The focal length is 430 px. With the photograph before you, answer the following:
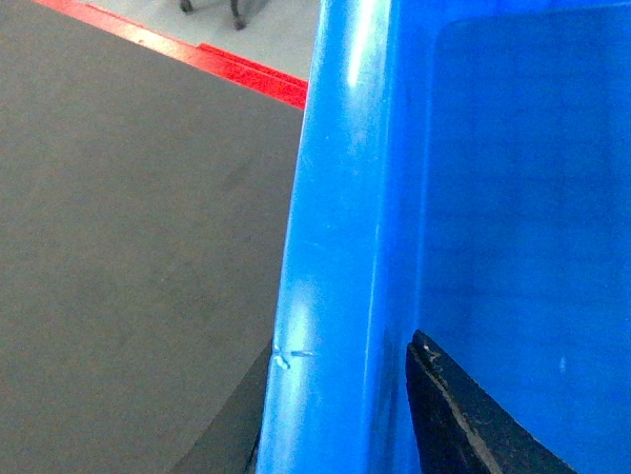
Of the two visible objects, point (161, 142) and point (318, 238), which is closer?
point (318, 238)

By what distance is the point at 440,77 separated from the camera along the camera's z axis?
9.54 inches

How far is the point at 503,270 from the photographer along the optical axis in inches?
8.15

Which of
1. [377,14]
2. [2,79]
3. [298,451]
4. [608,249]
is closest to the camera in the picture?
[298,451]

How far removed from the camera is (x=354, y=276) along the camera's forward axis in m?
0.070

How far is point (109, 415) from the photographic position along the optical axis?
0.297m

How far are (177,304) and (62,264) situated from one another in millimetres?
131

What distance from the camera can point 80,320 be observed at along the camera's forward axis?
34.7 cm

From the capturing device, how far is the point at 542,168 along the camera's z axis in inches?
8.68

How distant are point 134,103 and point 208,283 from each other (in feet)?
0.878

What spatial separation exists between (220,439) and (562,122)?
23.5 cm

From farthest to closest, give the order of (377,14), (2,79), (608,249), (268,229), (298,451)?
(2,79) > (268,229) > (608,249) > (377,14) > (298,451)

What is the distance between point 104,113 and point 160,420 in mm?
363

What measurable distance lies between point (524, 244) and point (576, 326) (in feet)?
0.145

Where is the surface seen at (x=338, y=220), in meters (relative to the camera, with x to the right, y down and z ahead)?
(0.004, -0.003, 0.072)

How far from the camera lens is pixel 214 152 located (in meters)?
0.418

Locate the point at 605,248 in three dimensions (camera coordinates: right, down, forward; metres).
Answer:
(0.139, 0.005, 0.202)

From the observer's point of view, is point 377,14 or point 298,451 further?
point 377,14

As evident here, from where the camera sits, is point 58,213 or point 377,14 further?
point 58,213

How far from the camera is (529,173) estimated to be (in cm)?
22.1

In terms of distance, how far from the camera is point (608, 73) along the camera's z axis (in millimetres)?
225

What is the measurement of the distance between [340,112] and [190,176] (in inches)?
14.03

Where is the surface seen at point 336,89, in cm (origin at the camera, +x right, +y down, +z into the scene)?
(0.4, -2.7, 7.9)
